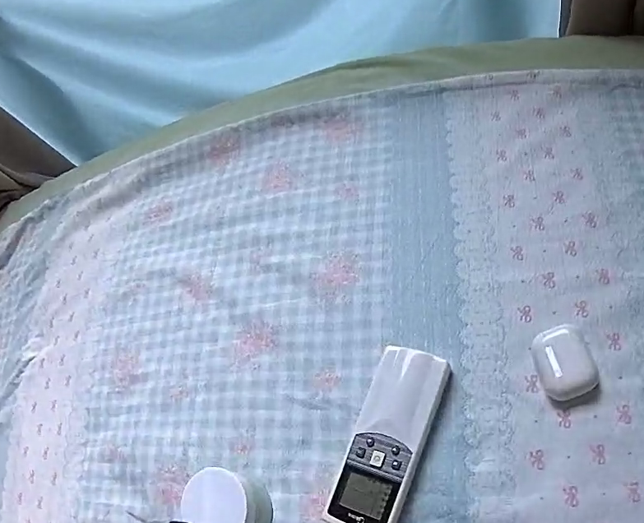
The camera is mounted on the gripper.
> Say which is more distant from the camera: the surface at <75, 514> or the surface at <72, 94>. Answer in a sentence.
The surface at <72, 94> is further away.
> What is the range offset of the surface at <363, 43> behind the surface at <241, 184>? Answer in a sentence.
The surface at <363, 43> sits 25.9 centimetres further back.
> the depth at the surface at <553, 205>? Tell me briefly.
Roughly 44.0 centimetres.
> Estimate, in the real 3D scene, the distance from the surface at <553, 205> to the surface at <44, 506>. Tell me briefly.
Around 64.8 centimetres.
